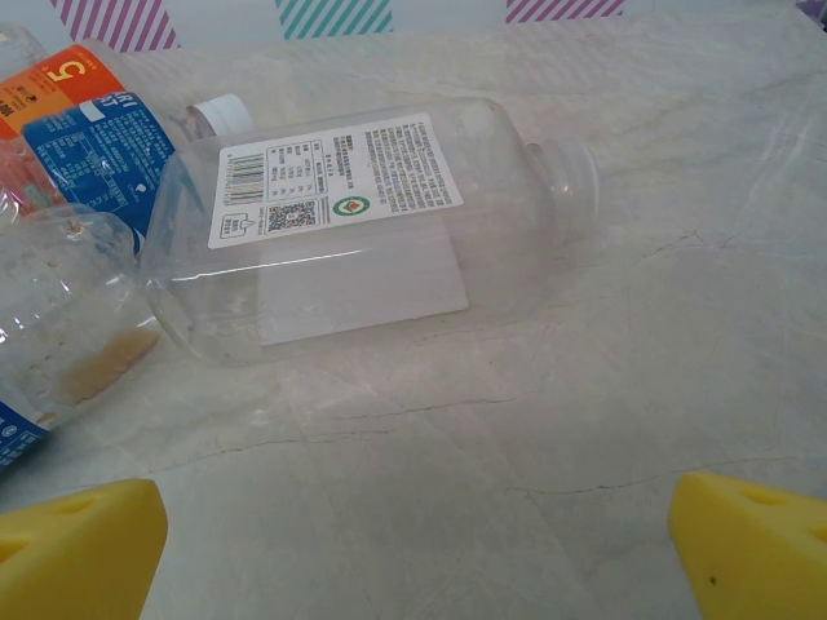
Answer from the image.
The span of the bottle located at (359, 231) from edge to edge is 9.3 centimetres.
The bottle located at (359, 231) appears at a camera distance of 16.6 centimetres.
Judging from the image, the bottle located at (359, 231) is about 17.3 centimetres long.
